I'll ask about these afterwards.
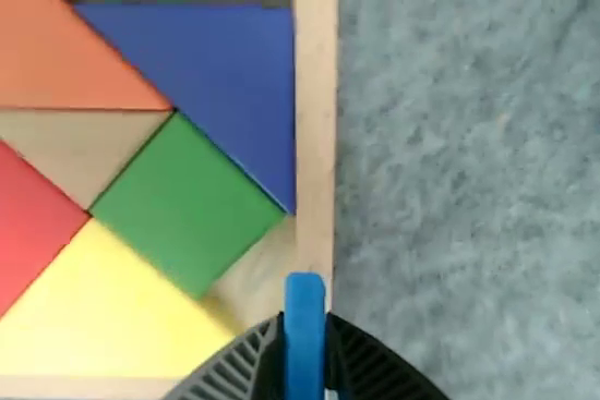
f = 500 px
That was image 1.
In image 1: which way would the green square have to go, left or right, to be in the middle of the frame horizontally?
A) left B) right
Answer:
B
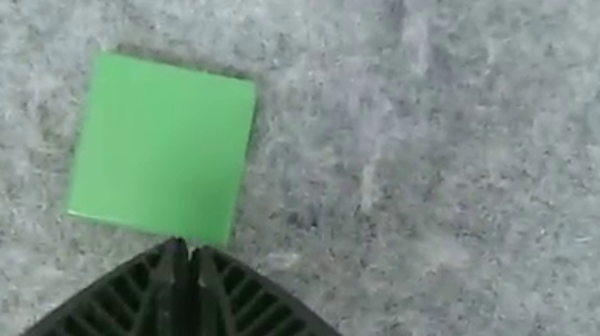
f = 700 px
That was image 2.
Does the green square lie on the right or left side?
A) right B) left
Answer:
B
